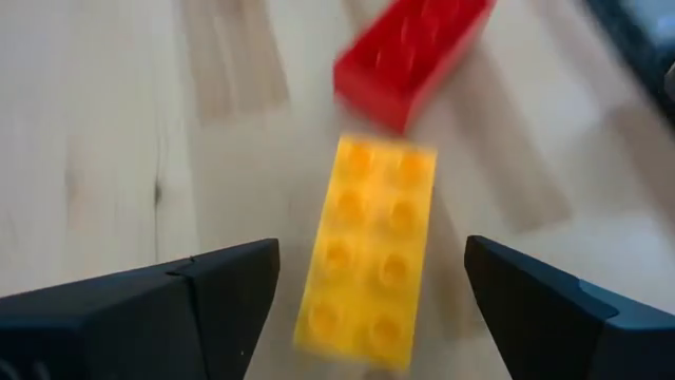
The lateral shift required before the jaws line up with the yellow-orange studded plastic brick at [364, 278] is 0.4 centimetres to the left.
